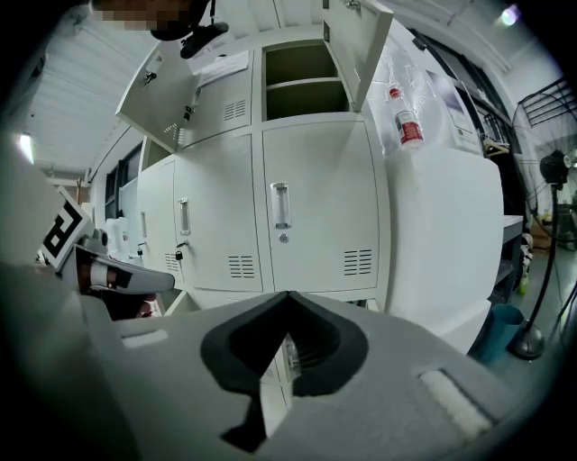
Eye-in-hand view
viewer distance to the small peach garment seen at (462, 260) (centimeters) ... No small peach garment visible.
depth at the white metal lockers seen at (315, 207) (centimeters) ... 29.5
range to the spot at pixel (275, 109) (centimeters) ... 42.2
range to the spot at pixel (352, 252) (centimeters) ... 29.1
